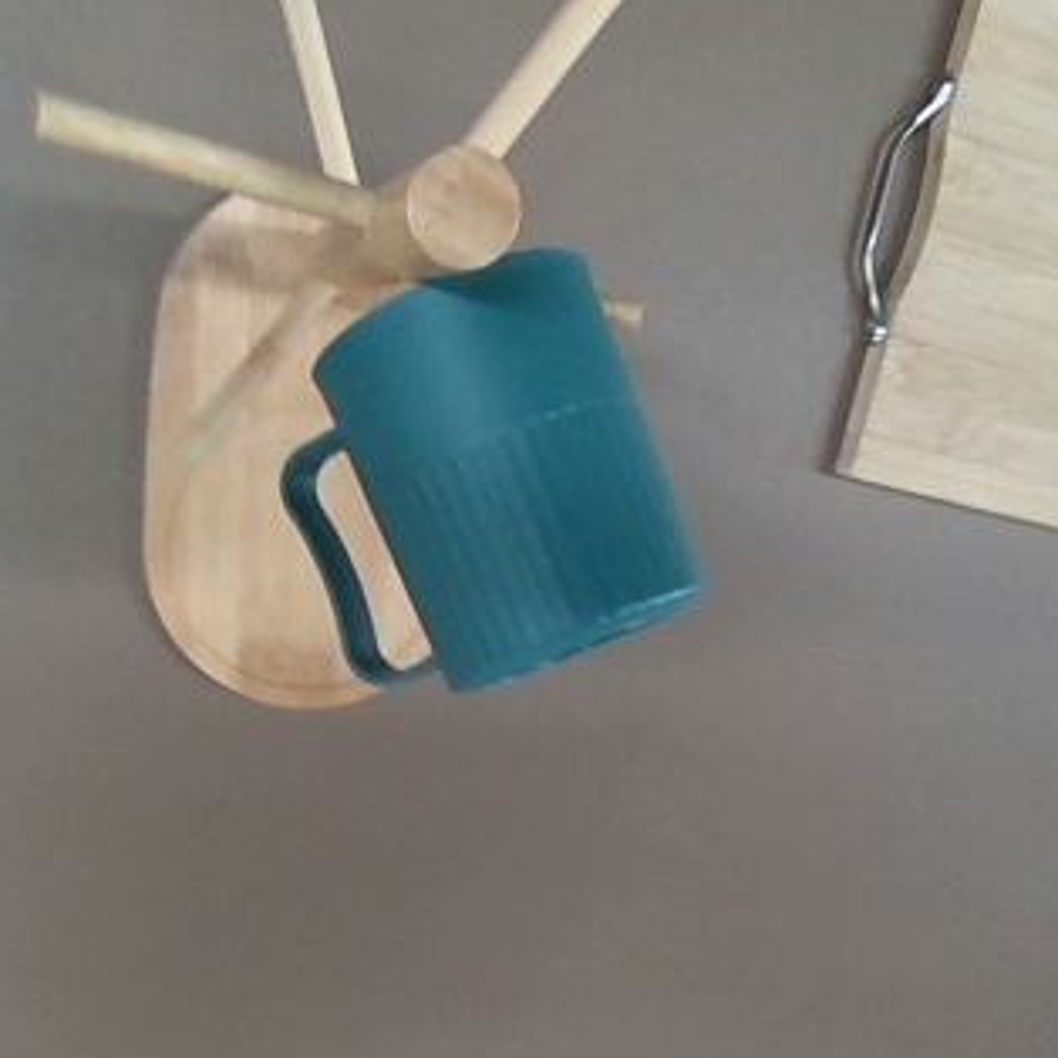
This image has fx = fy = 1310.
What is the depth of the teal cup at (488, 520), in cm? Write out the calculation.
True size ≈ 9.9 cm
Opposite edges: (400, 295), (545, 665)
Size in pixels = √((545 - 400)² + (665 - 295)²) = 397 px
Depth = focal length × true size / size in pixels = 1310 × 9.9 / 397 = 32.7 cm
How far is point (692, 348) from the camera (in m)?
0.588
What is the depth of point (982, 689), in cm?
67.6
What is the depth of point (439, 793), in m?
0.615
